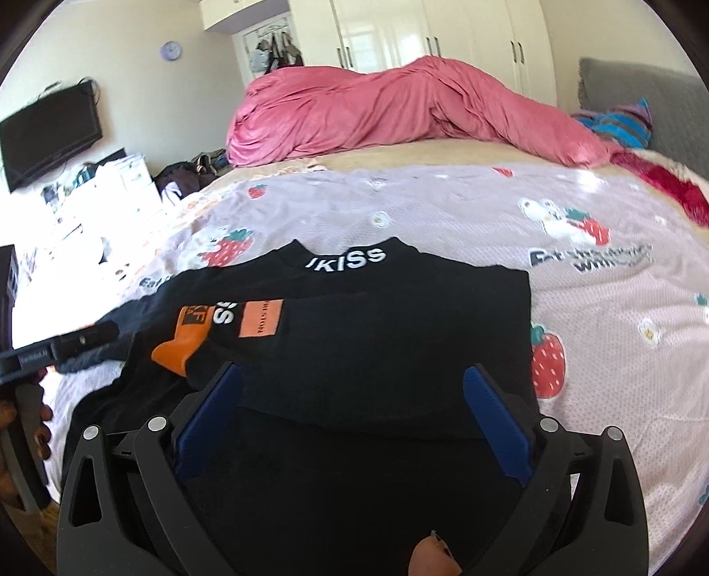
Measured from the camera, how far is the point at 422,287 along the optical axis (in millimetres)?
252

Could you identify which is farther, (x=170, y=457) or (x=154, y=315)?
(x=154, y=315)

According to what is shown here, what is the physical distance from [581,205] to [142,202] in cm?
197.3

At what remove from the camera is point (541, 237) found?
11.58 inches

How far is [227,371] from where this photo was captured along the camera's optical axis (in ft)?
0.325

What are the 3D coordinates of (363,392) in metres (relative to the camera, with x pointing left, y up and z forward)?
(-0.006, -0.072, 0.179)

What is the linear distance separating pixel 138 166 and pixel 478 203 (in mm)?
1835

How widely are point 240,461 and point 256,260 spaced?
25.9cm

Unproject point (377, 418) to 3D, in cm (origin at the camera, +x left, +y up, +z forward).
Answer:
(-1.5, -8.4, 16.1)

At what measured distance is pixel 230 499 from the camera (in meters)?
0.120

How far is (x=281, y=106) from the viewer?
99.5cm

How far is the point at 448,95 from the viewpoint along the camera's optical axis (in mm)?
857

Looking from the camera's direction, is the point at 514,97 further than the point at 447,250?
Yes

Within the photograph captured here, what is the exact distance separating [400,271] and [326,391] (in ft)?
0.486

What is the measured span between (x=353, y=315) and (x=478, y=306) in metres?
0.110

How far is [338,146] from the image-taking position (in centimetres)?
99.2

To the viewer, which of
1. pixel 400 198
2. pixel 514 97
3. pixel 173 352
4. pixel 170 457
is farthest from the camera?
pixel 514 97

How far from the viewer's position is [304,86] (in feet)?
3.334

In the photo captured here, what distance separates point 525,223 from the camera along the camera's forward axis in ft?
1.069

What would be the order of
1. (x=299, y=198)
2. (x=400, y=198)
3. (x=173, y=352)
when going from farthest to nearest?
(x=299, y=198), (x=400, y=198), (x=173, y=352)

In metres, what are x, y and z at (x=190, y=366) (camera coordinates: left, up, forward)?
(0.151, -0.071, 0.212)

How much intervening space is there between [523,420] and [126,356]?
1.205ft

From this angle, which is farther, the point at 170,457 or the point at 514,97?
the point at 514,97
